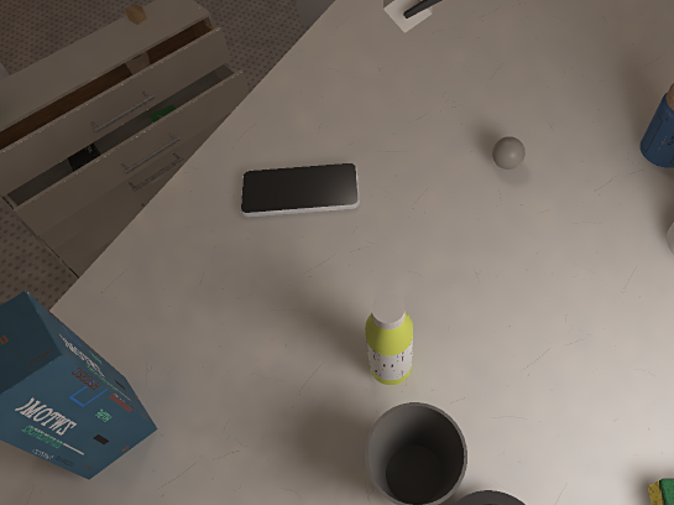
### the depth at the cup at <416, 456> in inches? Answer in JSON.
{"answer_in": 22.0}

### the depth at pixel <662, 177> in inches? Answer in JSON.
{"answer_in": 28.1}

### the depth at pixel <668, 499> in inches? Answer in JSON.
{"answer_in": 19.0}

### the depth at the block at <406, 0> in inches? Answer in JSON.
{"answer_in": 18.6}

